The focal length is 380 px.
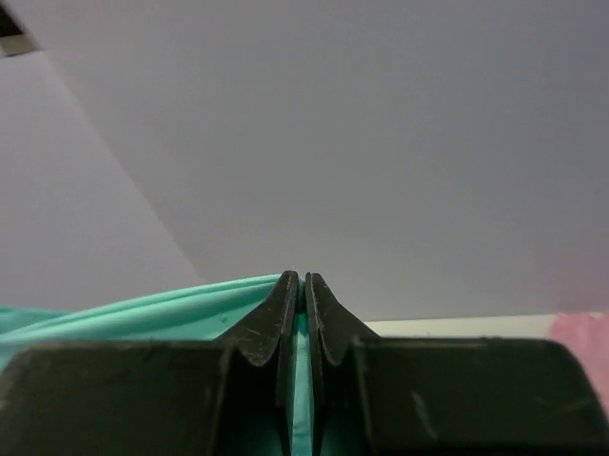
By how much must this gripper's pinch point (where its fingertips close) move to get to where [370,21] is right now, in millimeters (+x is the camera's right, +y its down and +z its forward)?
(108, -336, 424)

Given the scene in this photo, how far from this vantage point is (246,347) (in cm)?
7.4

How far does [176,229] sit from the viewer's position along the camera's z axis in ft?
3.371

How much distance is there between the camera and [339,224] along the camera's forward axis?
832mm

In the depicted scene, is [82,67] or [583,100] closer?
[583,100]

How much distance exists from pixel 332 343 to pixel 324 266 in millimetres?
852

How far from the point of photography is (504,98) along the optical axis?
0.581 metres

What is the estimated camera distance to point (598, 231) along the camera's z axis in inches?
25.92

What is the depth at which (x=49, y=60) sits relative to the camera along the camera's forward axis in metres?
0.821

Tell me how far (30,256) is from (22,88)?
37.3 centimetres

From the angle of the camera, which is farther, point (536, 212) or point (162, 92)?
point (162, 92)

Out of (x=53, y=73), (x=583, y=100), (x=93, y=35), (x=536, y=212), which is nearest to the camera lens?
(x=583, y=100)

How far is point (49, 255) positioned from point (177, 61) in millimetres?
507

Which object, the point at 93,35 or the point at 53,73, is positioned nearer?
the point at 93,35

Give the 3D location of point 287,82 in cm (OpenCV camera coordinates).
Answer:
(-2.6, -26.0, 67.2)

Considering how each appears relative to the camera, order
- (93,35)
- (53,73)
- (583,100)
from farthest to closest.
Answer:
1. (53,73)
2. (93,35)
3. (583,100)

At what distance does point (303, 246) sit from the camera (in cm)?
90.7

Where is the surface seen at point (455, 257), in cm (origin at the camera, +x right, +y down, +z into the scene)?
(32.2, 6.6, 78.7)

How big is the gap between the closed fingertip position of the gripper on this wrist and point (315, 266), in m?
0.790

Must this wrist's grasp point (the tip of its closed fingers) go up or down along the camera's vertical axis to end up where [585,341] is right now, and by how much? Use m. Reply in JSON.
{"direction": "down", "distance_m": 0.182}

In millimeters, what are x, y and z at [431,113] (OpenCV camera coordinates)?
(218, -191, 629)

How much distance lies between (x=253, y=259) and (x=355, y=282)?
275 mm

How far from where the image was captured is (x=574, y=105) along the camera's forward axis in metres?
0.558

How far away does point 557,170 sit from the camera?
620 mm

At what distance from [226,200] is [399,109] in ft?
1.492

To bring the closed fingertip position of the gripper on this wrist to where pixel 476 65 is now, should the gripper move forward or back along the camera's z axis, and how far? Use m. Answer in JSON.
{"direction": "forward", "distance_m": 0.418}
